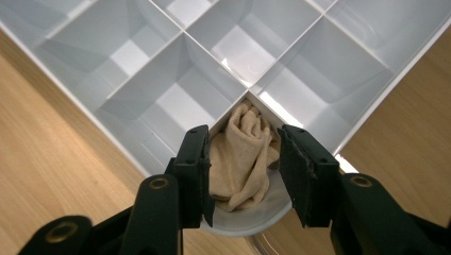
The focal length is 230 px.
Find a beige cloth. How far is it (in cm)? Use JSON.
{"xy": [245, 147], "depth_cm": 13.7}
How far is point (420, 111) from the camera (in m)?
0.21
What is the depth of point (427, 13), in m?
0.17
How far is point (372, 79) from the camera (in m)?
0.17
